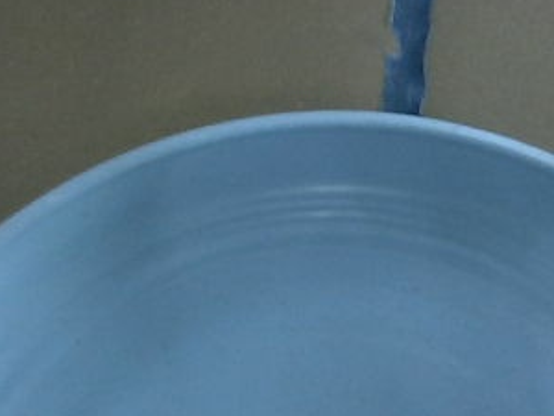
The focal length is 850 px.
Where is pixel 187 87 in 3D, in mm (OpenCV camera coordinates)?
(-20, -27, 192)

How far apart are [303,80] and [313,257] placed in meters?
0.042

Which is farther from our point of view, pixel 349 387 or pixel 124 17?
pixel 124 17

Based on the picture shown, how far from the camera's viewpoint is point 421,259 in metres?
0.178

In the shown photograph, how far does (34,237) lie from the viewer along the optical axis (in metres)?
0.159

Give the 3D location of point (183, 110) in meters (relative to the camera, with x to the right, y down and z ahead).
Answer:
(-0.021, -0.022, 0.191)

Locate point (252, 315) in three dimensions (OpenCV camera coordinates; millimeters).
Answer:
(-5, 22, 176)

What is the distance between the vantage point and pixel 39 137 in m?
0.189

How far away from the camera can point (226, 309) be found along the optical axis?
0.176 meters

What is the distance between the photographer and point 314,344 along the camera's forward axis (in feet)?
0.578

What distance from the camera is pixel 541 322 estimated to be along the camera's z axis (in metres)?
0.175

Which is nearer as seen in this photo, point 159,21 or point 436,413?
point 436,413

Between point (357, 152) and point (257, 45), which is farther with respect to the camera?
point (257, 45)

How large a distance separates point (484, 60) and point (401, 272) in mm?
55

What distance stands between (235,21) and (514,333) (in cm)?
9.2

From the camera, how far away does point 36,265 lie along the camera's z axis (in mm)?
162

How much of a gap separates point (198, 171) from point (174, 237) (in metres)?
0.015

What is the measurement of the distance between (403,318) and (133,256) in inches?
2.23

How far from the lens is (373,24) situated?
0.196 meters

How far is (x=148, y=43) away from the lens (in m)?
0.194

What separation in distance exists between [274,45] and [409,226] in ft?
0.173
